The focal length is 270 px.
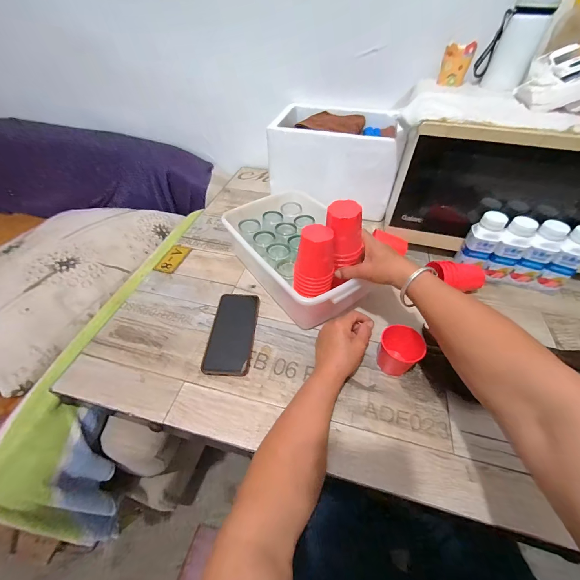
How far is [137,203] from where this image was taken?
97.6cm

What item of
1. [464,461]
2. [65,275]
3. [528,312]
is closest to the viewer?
[464,461]

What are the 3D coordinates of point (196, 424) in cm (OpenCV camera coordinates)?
(-13.4, 19.4, 39.0)

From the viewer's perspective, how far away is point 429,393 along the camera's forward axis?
42.0 centimetres

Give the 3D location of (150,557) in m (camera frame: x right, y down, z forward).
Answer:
(-0.500, 0.962, 0.974)

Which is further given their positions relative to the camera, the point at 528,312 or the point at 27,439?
the point at 528,312

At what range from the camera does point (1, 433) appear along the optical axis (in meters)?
0.413

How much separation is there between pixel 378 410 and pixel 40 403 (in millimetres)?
537

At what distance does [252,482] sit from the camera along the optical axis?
29.4 centimetres

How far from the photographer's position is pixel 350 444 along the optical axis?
37.6 centimetres

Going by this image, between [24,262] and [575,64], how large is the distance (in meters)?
1.170

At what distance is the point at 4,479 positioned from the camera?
0.384 metres

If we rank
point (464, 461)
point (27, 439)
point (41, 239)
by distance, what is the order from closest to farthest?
point (464, 461)
point (27, 439)
point (41, 239)

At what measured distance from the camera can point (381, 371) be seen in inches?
17.53

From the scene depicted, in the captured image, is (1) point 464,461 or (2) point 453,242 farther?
(2) point 453,242

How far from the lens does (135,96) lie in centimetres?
85.1

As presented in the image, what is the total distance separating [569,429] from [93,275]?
79.8 centimetres

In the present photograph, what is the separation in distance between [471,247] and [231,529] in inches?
23.43

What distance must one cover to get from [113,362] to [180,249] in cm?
29.6

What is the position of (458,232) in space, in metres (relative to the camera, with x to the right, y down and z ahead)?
(0.366, -0.124, 0.586)

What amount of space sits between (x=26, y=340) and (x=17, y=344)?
1.3 cm

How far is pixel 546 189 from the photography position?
1.637 feet

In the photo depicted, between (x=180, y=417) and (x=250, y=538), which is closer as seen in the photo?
(x=250, y=538)
